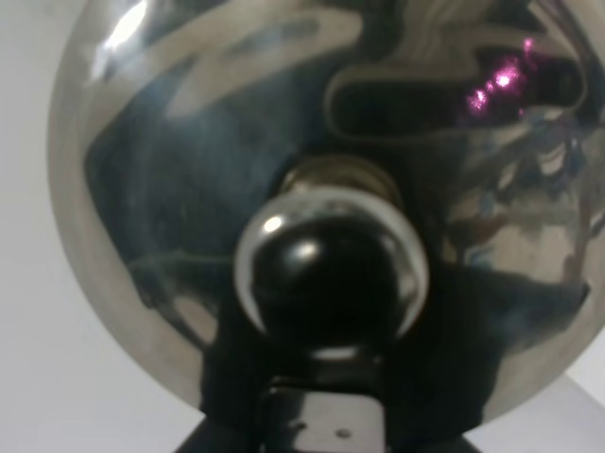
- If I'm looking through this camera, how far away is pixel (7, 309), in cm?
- It's about 37.9 cm away.
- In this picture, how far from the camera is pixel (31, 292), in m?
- About 0.382 m.
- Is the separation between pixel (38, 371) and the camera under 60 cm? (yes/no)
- yes
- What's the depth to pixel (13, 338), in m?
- 0.384 m from the camera.
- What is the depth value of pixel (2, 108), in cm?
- It's 35.6 cm away.
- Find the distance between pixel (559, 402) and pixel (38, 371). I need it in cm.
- Somewhere around 36.5 cm.
